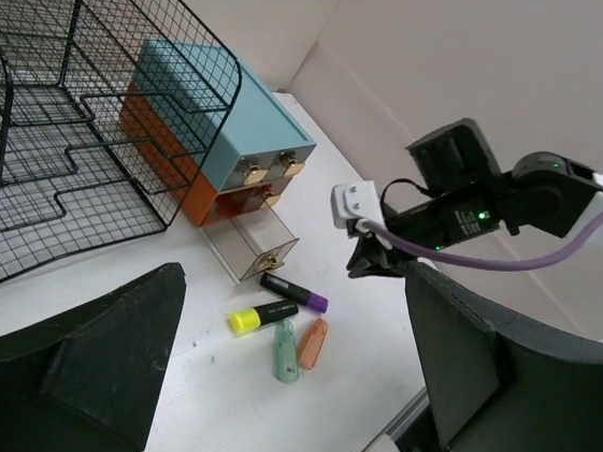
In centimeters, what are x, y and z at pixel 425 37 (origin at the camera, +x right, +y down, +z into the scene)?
(24.6, -37.7, 82.9)

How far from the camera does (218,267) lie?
0.575 m

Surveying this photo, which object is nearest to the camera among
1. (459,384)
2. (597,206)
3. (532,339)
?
(532,339)

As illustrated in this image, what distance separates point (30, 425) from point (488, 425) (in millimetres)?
82

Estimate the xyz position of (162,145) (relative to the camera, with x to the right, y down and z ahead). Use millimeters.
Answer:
(-198, -115, 601)

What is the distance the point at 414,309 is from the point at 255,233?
0.532m

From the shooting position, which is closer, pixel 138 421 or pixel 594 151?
pixel 138 421

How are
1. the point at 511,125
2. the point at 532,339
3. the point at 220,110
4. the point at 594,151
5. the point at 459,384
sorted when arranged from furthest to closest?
the point at 511,125, the point at 594,151, the point at 220,110, the point at 459,384, the point at 532,339

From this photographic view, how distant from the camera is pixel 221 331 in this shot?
0.515 metres

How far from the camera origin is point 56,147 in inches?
22.01

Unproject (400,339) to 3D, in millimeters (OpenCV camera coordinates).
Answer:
(159, 184, 675)

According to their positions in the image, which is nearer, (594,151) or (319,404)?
(319,404)

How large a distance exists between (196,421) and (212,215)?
27.5 cm

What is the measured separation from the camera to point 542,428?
64mm

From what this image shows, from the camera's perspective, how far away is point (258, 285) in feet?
1.948

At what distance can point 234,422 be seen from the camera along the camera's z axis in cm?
45.1

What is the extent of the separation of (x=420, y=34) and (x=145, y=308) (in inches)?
34.30

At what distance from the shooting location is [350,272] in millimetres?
542

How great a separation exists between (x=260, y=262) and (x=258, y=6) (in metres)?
0.530

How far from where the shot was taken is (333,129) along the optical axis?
100.5 cm

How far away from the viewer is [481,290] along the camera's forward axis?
0.840 meters

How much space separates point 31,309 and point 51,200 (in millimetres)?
148

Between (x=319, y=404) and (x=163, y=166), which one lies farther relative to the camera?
(x=163, y=166)
